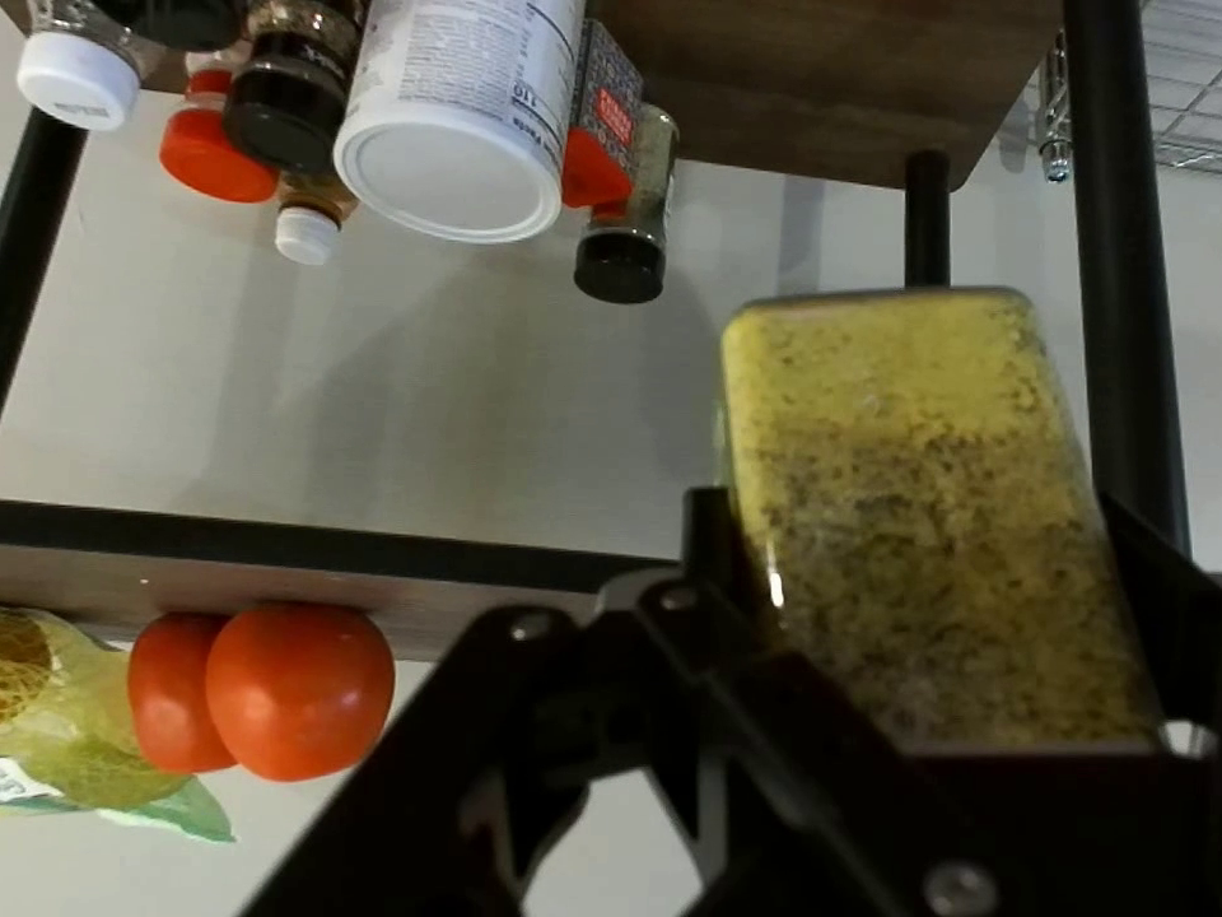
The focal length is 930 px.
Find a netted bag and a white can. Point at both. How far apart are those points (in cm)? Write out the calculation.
Netted bag: pixel (21, 685), depth: about 36.2 cm
White can: pixel (451, 144), depth: about 41.3 cm
Difference across the image: about 27.3 cm
Depth difference = 41.3 - 36.2 = 5.1 cm
Straight-line distance = sqrt(difference across the image^2 + depth difference^2) = sqrt(27.3^2 + 5.1^2) = 27.8 cm
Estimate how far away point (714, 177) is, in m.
0.761
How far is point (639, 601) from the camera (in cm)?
12.3
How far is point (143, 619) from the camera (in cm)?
40.5
